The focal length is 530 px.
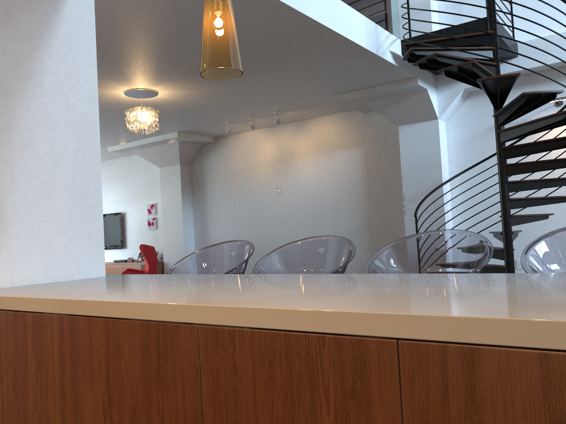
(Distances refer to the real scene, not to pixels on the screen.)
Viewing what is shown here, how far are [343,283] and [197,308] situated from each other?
21.5 inches

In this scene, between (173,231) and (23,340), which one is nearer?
(23,340)

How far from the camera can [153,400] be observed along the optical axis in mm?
1505

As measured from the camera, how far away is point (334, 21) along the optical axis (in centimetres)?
521

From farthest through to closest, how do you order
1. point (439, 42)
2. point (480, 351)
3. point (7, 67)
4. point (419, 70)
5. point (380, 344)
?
point (419, 70)
point (439, 42)
point (7, 67)
point (380, 344)
point (480, 351)

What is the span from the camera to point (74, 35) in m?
2.82

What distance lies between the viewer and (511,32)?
7245 millimetres

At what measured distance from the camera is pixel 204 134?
9968 millimetres

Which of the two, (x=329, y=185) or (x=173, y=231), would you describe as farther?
(x=173, y=231)

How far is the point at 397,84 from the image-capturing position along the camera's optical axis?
7.12 metres

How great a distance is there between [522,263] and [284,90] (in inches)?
221

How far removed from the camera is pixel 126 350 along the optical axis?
1575mm

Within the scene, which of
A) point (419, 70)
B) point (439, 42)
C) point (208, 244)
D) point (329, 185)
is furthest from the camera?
point (208, 244)

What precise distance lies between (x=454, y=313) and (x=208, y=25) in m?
1.27

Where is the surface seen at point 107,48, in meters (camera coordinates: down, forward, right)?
(-1.64, 5.33, -1.76)

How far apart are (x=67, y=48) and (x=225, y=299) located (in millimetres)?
1960

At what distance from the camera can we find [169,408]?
4.82ft

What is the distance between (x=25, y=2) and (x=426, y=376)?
2586 mm

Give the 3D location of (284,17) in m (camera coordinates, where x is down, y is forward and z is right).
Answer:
(-1.76, 4.79, 0.01)

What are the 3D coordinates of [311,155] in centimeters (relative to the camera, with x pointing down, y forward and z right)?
(-96, 910, 48)

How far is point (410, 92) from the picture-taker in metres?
7.35

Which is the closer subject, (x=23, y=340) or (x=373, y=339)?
(x=373, y=339)

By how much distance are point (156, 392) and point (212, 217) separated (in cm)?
898
